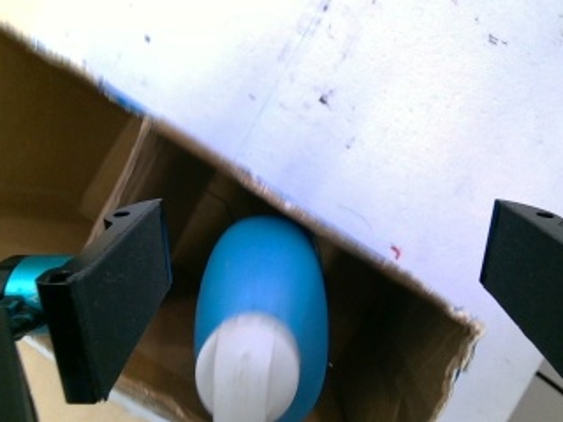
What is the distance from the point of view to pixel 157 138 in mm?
158

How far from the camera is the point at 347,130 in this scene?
0.31 metres

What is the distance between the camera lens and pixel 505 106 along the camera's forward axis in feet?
0.98

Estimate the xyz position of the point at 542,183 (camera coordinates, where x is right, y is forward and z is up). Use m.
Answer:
(0.210, 0.299, 0.022)

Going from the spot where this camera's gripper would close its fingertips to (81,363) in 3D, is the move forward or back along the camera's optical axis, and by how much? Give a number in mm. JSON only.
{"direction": "back", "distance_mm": 44}

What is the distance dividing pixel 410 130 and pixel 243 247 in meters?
0.21

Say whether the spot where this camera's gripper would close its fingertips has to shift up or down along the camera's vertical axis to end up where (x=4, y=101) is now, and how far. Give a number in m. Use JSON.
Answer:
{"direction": "up", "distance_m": 0.065}

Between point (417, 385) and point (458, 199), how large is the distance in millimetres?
177

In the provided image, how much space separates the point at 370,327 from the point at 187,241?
159mm

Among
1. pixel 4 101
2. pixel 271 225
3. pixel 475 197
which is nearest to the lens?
pixel 271 225

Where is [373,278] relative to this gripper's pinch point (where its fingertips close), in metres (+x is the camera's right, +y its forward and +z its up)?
(0.062, 0.192, -0.047)

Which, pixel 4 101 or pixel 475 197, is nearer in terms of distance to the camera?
pixel 4 101

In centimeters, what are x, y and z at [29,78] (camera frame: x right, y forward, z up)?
(-13.5, 20.6, 7.1)

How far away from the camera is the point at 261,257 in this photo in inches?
5.79

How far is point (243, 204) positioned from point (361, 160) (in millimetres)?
102

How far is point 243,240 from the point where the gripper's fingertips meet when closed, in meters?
0.05

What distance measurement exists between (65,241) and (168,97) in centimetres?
14.1

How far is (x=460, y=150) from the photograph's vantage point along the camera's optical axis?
303 millimetres

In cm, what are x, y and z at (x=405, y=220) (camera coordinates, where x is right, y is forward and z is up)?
(10.0, 30.6, -0.8)

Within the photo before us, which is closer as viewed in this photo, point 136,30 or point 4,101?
point 4,101

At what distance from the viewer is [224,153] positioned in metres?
0.32

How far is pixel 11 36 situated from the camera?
0.17 m

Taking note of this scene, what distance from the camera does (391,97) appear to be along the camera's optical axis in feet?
1.00

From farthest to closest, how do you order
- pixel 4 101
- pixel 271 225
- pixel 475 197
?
pixel 475 197 > pixel 4 101 > pixel 271 225

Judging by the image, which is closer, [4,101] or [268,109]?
[4,101]

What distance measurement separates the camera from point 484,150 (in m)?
0.30

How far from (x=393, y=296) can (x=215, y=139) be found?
0.606ft
